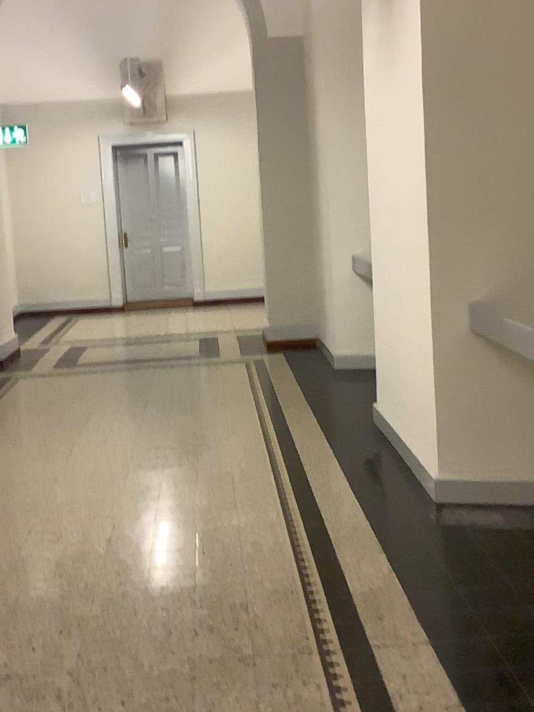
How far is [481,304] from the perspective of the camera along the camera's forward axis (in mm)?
4521

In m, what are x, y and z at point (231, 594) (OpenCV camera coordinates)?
(-0.14, 0.90, 3.72)

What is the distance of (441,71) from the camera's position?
14.3 feet

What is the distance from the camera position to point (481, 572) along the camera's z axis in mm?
3768

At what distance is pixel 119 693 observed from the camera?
3.05 meters

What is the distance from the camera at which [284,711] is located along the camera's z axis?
290 cm

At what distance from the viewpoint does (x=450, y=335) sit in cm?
459

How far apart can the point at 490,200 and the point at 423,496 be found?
1417 millimetres

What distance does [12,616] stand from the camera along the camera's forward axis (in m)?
3.61

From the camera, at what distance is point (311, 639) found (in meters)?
3.33

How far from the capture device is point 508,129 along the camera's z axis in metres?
4.33

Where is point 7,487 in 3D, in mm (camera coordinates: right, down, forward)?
(-1302, 655, 4816)

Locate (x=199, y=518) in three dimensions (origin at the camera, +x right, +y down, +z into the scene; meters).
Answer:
(-0.31, 0.74, 4.45)
